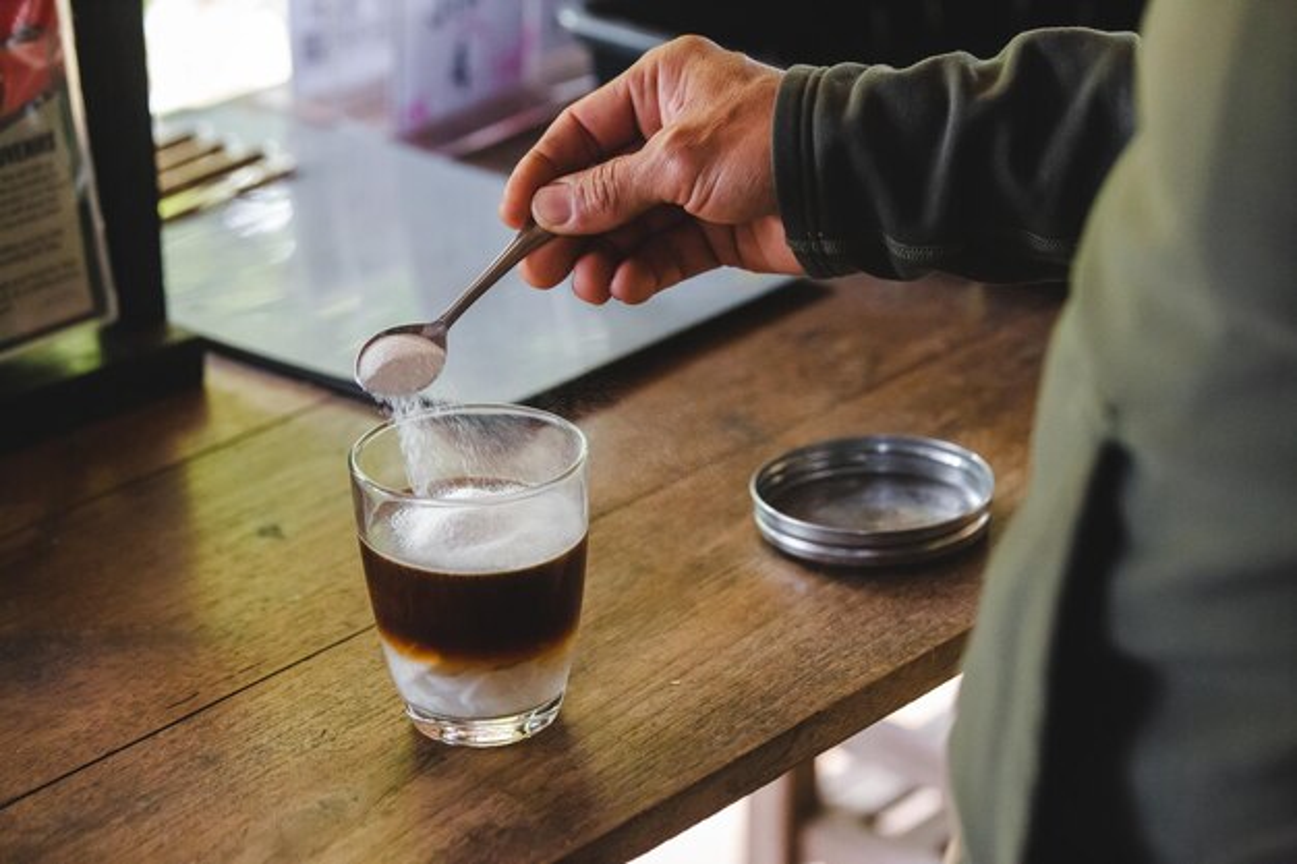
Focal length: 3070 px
How far does the metal jar lid at [873, 500] extend at its longest?
(A) 0.091 meters (B) 0.050 meters
A
How far into the scene is the metal spoon at [427, 340], counting from the camera?
(A) 1.139 meters (B) 0.526 meters (C) 0.112 meters (D) 0.243 meters
A
